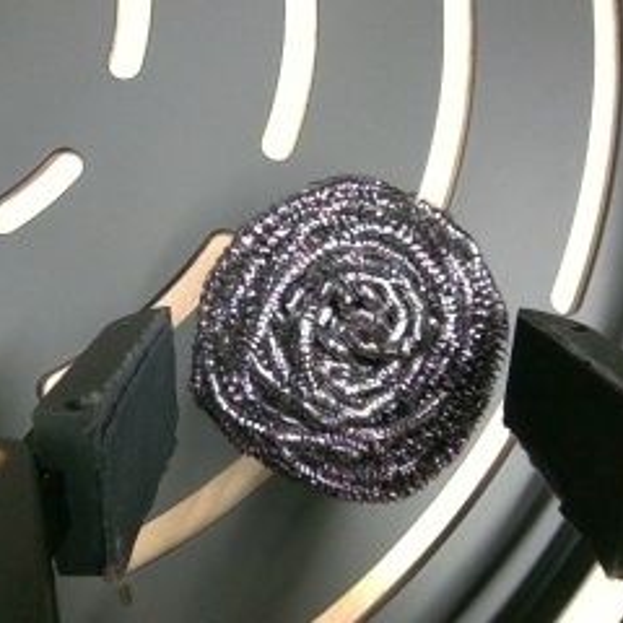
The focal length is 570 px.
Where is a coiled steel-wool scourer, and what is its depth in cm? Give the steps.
Position in the image: (351, 317)
Opposite edges: (218, 264), (484, 410)
Span in pixels = √((484 - 218)² + (410 - 264)²) = 303 px
True span ≈ 4.6 cm
Depth = focal length · true span / span in pixels = 570 · 4.6 / 303 = 8.7 cm
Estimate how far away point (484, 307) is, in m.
0.085
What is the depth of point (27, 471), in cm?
6.4
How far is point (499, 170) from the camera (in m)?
0.142
